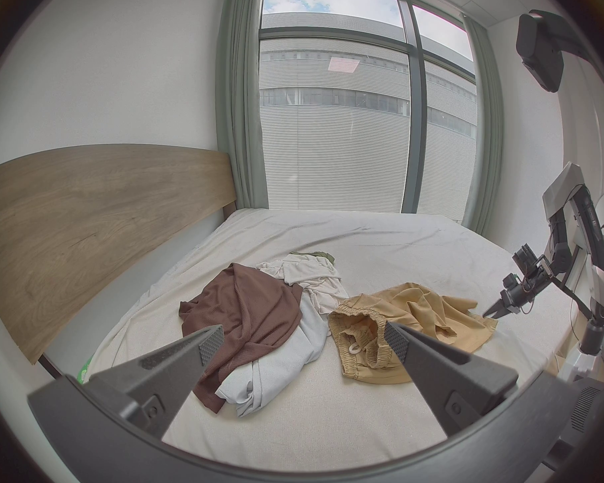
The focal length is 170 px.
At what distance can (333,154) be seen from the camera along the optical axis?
53.67 inches

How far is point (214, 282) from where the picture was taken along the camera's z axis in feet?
1.457

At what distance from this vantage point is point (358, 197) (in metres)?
1.500

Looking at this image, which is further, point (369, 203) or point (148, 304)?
point (369, 203)

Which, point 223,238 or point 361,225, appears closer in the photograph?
point 223,238

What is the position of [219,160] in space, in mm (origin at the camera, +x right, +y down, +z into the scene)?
(-573, -559, 1059)

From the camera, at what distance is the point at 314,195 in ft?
4.880

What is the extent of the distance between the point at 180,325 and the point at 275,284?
0.276m

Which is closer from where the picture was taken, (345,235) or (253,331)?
(253,331)

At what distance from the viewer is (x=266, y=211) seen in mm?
1323

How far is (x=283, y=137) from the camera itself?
4.270ft

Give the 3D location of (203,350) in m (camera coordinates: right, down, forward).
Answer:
(-0.048, 0.053, 0.068)

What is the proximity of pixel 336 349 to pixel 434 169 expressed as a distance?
175.7 cm

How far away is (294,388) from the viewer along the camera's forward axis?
25.7 centimetres

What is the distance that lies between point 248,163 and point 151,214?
894mm

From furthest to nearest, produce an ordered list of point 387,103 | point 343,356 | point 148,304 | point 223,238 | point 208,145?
point 387,103 > point 208,145 > point 223,238 > point 148,304 > point 343,356

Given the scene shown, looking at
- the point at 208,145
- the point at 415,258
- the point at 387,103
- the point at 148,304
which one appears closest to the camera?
the point at 148,304

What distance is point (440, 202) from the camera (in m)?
1.417

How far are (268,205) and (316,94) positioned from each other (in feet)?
3.415

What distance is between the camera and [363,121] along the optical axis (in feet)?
4.098

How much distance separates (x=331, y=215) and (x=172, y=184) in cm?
102.5

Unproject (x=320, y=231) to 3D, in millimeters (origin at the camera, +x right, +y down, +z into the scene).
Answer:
(101, -56, 952)

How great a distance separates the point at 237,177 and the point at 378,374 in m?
1.443
